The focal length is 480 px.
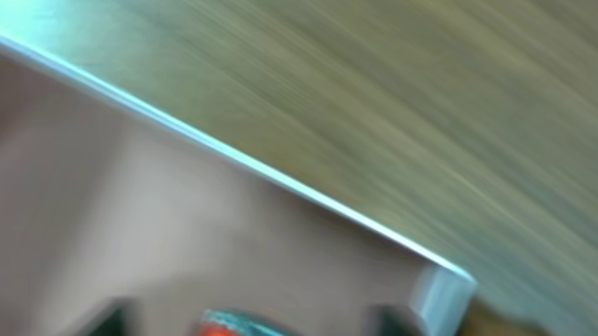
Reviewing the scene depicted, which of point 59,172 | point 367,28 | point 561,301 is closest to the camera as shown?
point 59,172

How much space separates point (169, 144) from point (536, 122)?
20.5 centimetres

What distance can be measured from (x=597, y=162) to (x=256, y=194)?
19.7cm

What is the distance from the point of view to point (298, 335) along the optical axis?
257 mm

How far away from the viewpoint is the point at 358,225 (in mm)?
263

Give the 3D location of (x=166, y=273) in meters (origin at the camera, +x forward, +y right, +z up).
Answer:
(0.245, -0.068, -0.054)

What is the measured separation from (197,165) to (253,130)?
0.113 feet

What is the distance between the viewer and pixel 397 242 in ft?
0.88

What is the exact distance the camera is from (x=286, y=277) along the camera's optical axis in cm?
25.6

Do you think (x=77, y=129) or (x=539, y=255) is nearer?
(x=77, y=129)

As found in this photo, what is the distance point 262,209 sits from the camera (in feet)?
0.83

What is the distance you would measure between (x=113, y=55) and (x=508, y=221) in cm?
23.3

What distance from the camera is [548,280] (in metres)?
0.28

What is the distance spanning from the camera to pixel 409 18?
268mm

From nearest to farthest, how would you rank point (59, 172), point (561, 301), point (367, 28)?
point (59, 172) → point (367, 28) → point (561, 301)

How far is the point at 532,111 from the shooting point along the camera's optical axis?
281 millimetres

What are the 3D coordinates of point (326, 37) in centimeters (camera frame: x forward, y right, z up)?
(26.0, 1.5, 7.1)

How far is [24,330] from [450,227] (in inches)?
9.02

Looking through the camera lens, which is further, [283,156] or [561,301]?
[561,301]

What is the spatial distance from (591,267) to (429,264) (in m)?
0.10

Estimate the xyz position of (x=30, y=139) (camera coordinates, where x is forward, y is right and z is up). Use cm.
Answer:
(23.3, -13.6, 1.4)

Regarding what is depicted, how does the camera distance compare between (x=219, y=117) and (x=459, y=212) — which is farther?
(x=459, y=212)

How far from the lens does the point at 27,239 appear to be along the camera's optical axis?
0.23 metres
